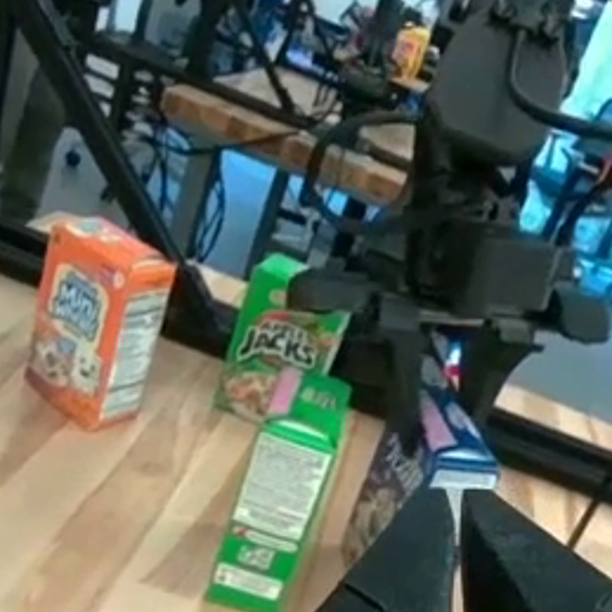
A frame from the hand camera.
When the green cereal box at (x=294, y=454) and the orange box at (x=105, y=284) are compared by camera distance, the farther is the orange box.
From the image, the width of the orange box at (x=105, y=284) is estimated at 8.2 centimeters.
To fit around the green cereal box at (x=294, y=454), the fingers should spread 4.0 centimeters.
